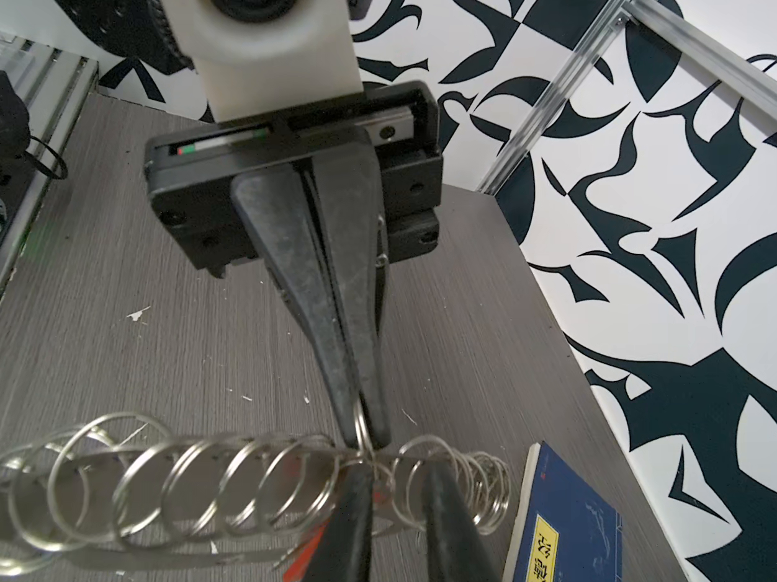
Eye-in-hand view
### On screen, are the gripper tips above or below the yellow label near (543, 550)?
Above

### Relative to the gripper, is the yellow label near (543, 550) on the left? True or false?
False

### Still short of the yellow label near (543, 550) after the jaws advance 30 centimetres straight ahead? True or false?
False

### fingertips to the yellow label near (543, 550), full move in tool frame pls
Right by 14.4 centimetres, down by 35.7 centimetres, forward by 17.9 centimetres

